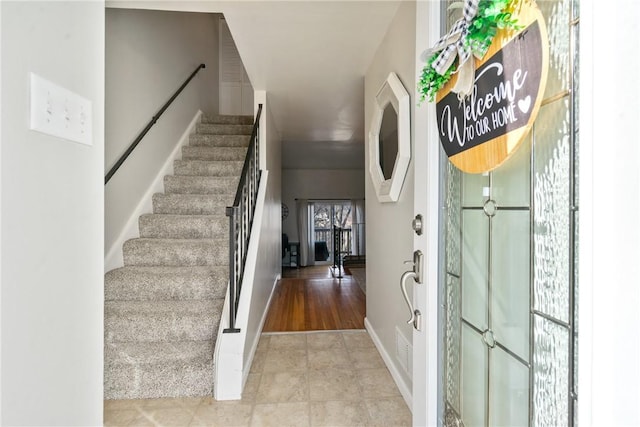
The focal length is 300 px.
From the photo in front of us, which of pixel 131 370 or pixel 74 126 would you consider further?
pixel 131 370

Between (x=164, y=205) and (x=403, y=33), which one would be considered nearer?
(x=403, y=33)

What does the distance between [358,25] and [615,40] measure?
76.4 inches

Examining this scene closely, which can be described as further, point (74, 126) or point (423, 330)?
point (423, 330)

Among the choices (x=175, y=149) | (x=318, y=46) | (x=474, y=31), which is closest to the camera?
(x=474, y=31)

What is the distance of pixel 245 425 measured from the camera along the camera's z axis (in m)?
1.63

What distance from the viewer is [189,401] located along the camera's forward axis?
6.07ft

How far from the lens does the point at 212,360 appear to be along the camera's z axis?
6.39 ft

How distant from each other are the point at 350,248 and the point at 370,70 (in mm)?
7628

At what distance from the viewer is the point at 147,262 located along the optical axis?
2570 millimetres

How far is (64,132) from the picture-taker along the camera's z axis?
0.76 m

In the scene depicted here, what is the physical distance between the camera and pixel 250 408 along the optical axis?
1.77 metres

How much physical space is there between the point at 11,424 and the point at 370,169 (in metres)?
2.30

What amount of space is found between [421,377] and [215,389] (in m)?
1.42

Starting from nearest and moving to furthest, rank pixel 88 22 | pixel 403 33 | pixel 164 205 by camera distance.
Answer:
pixel 88 22, pixel 403 33, pixel 164 205

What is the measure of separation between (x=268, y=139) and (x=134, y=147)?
4.87 ft

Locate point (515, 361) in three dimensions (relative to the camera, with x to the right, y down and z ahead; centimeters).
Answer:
(46, 35, 70)

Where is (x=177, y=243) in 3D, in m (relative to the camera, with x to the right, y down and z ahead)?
(-1.26, 0.27, 2.63)

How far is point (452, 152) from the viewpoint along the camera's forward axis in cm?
85

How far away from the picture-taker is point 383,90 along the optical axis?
2.06m

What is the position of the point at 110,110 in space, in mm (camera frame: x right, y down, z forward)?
(-1710, -841, 2424)

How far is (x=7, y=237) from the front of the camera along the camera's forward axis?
61 centimetres

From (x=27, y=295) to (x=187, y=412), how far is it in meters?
1.48
